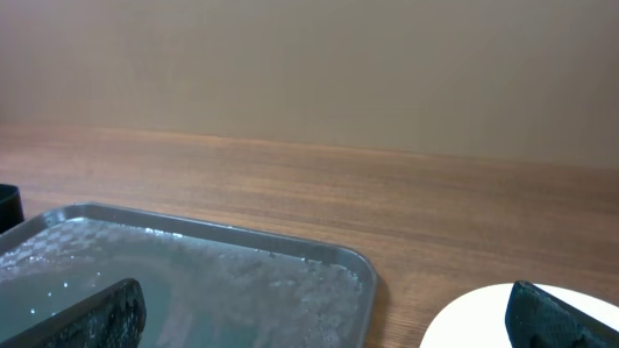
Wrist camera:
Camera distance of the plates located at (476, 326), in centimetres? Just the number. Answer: 28.7
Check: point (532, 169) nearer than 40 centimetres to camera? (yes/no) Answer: No.
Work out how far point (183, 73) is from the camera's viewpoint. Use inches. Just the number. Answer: 26.0
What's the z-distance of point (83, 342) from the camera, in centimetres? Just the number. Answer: 7.5
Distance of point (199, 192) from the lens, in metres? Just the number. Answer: 0.522
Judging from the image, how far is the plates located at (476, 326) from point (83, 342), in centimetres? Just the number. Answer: 28.6
